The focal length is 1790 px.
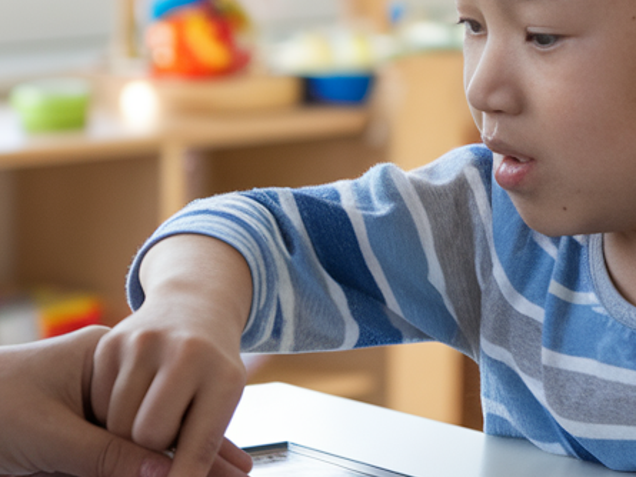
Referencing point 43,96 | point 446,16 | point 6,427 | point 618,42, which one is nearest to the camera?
point 6,427

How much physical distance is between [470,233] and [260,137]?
1.49 meters

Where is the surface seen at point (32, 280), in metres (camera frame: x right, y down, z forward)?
(-0.49, 0.07, 3.03)

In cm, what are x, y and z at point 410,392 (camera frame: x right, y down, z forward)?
(14, 24, 278)

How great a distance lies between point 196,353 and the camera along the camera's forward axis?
2.89ft

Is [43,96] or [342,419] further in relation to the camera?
[43,96]

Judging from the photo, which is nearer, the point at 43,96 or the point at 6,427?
the point at 6,427

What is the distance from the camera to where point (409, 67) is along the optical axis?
261cm

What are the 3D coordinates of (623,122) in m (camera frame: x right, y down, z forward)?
(0.18, -0.07, 1.04)

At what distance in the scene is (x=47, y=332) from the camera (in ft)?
9.14

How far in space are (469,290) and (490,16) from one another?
0.74 feet

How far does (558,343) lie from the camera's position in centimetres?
112

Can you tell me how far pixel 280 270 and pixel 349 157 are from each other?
167 centimetres

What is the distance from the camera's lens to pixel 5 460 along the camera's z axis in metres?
0.88

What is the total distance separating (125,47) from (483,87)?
1.95 meters

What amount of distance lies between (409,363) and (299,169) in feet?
1.22

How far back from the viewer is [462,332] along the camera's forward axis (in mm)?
1218

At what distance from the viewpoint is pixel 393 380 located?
9.09ft

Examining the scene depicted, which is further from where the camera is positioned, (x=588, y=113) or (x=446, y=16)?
(x=446, y=16)

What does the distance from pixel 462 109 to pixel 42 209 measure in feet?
2.47

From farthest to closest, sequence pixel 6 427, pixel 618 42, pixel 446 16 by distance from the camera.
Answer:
1. pixel 446 16
2. pixel 618 42
3. pixel 6 427

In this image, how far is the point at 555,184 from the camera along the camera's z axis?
1.05 meters

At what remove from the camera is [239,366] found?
0.89 m
